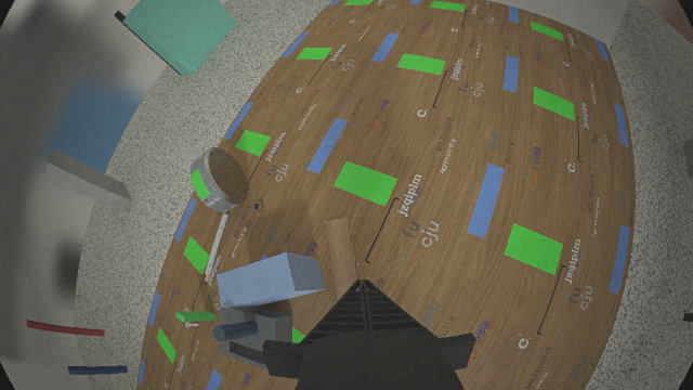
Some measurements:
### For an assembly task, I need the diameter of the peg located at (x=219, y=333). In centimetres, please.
1.6

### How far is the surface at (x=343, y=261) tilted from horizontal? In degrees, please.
0

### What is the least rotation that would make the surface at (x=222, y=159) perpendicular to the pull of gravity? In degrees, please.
90

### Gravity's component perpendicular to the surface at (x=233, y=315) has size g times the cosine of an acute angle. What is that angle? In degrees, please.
1

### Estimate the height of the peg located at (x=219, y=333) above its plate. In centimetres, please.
5.0

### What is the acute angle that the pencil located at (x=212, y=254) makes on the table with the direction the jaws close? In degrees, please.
73

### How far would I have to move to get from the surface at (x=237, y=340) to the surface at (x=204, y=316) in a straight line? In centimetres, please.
8.1

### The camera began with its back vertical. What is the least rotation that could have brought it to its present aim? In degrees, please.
63

